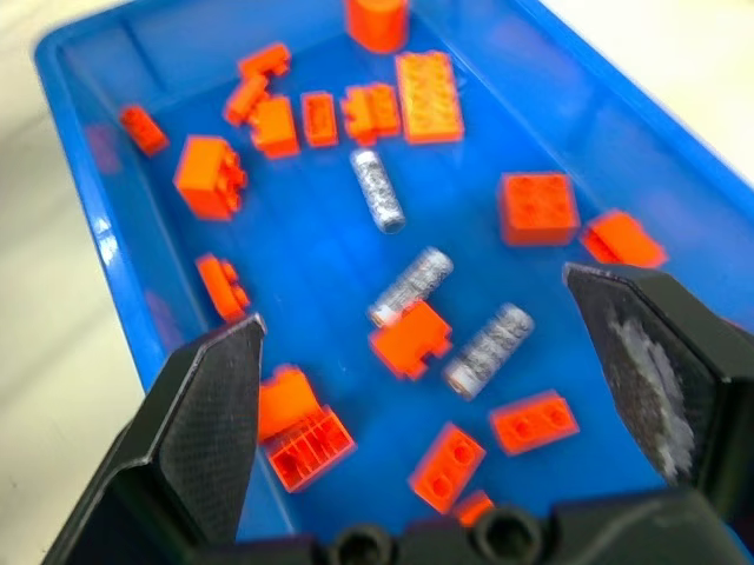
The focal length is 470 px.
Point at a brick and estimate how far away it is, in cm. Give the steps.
Location: (409, 337)
Edges: (385, 365), (438, 315)
Span in the image = √((438 − 385)² + (365 − 315)²) = 73 px
Physical span ≈ 3.1 cm
Distance from the camera = focal length × physical span / span in the image = 470 × 3.1 / 73 = 20.0 cm
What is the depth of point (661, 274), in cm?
7.6
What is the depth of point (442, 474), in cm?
17.6
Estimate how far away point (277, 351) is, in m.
0.207
